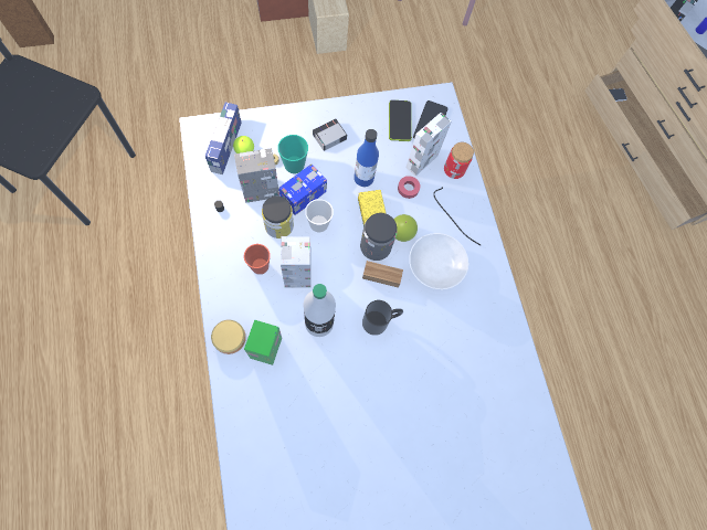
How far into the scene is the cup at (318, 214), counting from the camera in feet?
~5.1 ft
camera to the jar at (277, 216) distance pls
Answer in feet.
~4.6 ft
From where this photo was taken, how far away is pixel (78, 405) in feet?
~7.1 ft
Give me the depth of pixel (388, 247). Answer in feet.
~4.7 ft
